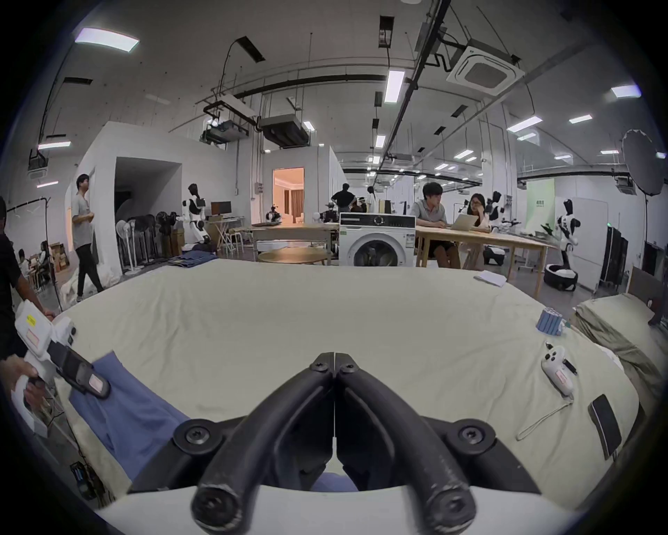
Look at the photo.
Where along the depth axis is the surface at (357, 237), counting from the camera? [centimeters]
147.2 cm

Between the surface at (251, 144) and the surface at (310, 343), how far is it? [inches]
267.5 in

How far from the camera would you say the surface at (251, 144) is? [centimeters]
517.0 cm

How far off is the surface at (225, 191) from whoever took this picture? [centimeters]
533.0 cm

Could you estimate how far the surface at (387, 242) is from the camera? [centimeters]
145.6 cm

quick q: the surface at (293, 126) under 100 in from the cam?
nope

